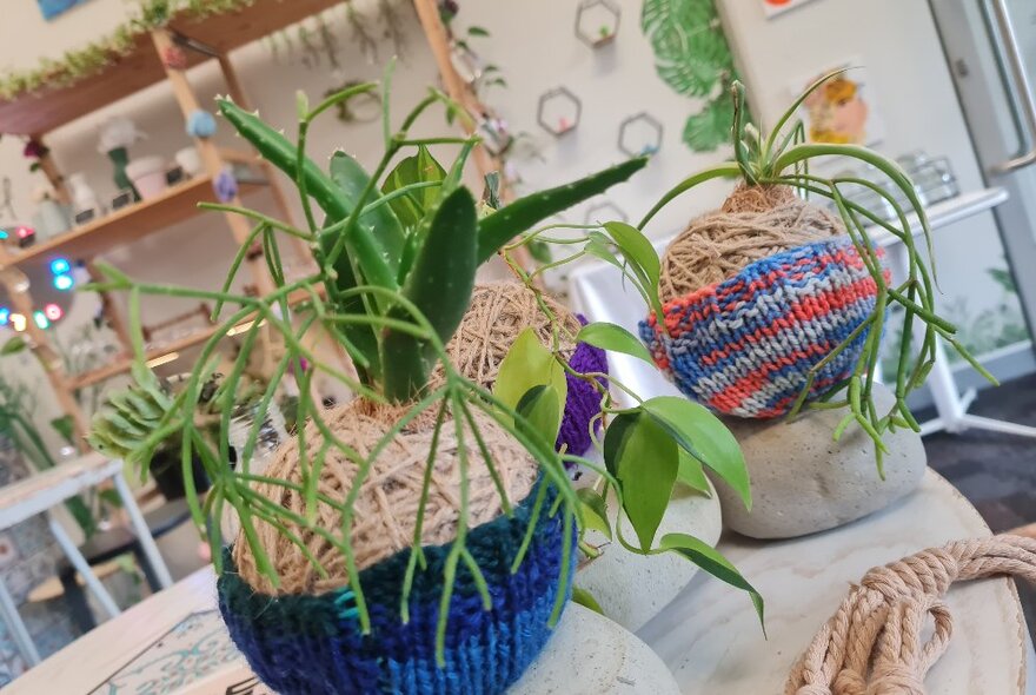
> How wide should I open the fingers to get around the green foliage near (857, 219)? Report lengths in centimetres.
Probably around 18.7 centimetres.
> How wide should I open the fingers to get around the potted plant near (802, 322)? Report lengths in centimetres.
Probably around 14.9 centimetres.
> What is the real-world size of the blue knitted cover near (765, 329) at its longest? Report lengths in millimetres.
Somewhere around 122 millimetres.
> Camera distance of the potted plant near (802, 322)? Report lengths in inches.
It's 18.6 inches away.
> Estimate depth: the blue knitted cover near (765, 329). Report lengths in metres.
It's about 0.475 metres away.
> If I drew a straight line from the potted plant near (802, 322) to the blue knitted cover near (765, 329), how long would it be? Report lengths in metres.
It's about 0.018 metres.
